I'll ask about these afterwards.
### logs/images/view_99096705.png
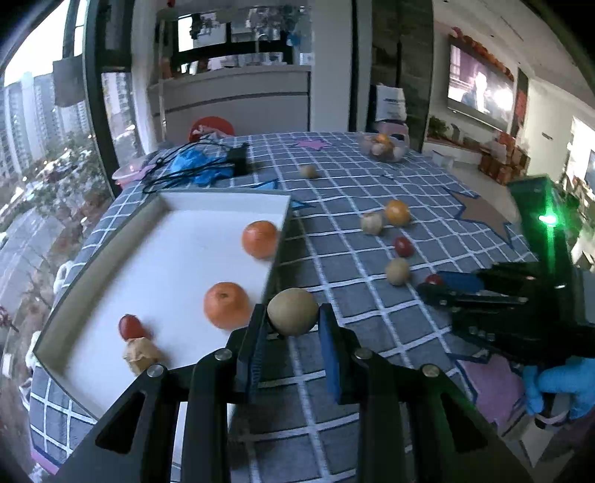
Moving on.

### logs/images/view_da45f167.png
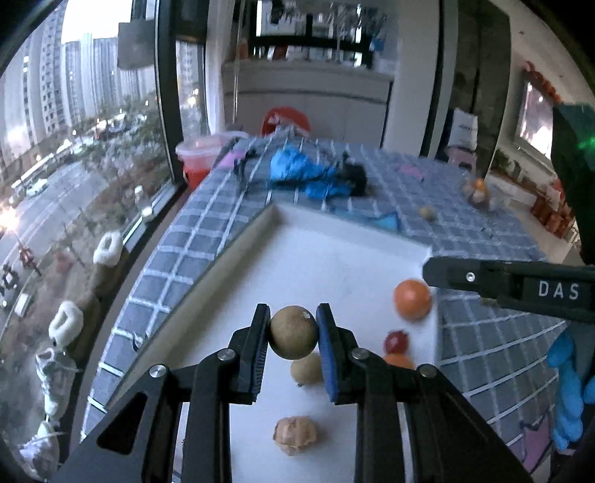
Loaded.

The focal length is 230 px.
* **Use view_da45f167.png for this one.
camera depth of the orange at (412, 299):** 18.2 cm
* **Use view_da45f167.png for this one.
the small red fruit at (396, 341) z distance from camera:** 16.2 cm
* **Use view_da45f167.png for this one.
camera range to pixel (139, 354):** 12.7 cm
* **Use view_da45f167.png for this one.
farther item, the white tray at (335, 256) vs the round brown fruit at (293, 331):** The white tray
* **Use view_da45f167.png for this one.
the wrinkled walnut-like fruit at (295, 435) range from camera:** 10.6 cm
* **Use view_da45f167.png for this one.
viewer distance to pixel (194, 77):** 121.1 cm
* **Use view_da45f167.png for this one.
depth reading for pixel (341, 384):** 6.8 cm
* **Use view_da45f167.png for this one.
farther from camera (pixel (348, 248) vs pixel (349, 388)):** Pixel (348, 248)
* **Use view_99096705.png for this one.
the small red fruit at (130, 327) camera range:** 14.5 cm
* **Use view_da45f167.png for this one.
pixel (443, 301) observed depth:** 21.4 cm
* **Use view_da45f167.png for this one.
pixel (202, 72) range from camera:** 119.5 cm
